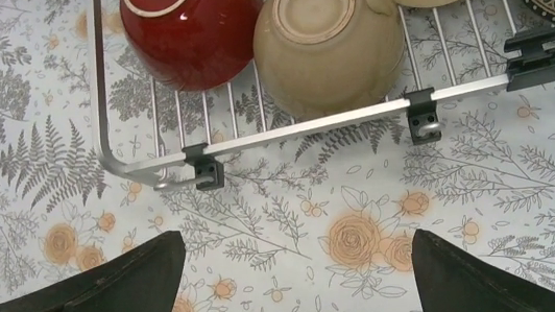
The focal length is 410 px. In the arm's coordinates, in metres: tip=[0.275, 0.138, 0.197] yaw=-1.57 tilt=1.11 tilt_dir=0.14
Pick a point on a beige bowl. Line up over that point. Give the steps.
Beige bowl: at (329, 41)
Where the gripper would land: (363, 260)
Offset right in the image ≈ -0.002 m
Offset up in the image ≈ 0.127 m
Image right, in the arm's axes = (cos(yaw), sin(yaw)) = (cos(-1.57), sin(-1.57)) = (0.001, -1.000)
Image up, in the arm's axes = (-sin(yaw), cos(yaw)) = (1.000, 0.001)
Move = offset right × image right + offset up × image up = -0.002 × (0.001, -1.000) + 0.127 × (1.000, 0.001) = (0.127, 0.002) m
Goal = tip + move = (0.275, 0.138) + (0.127, 0.002) = (0.402, 0.140) m
Length of the move = √(0.127² + 0.002²) = 0.127 m
Lined up before moving (within 0.02 m)? 0.127 ≥ 0.02, so no
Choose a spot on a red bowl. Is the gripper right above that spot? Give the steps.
Red bowl: at (190, 4)
Where the gripper would land: (363, 260)
Offset right in the image ≈ -0.100 m
Offset up in the image ≈ 0.172 m
Image right, in the arm's axes = (cos(yaw), sin(yaw)) = (cos(-1.57), sin(-1.57)) = (0.001, -1.000)
Image up, in the arm's axes = (-sin(yaw), cos(yaw)) = (1.000, 0.001)
Move = offset right × image right + offset up × image up = -0.100 × (0.001, -1.000) + 0.172 × (1.000, 0.001) = (0.172, 0.100) m
Goal = tip + move = (0.275, 0.138) + (0.172, 0.100) = (0.447, 0.238) m
Length of the move = √(0.172² + 0.100²) = 0.199 m
Lined up (within 0.02 m)? 0.199 ≥ 0.02, so no
